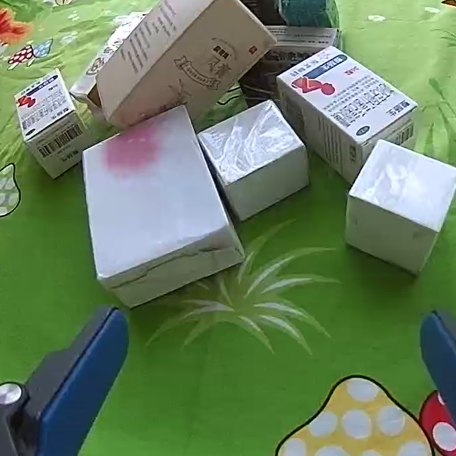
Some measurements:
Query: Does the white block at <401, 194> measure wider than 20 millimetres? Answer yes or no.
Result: yes
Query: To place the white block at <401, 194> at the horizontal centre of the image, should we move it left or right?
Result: left
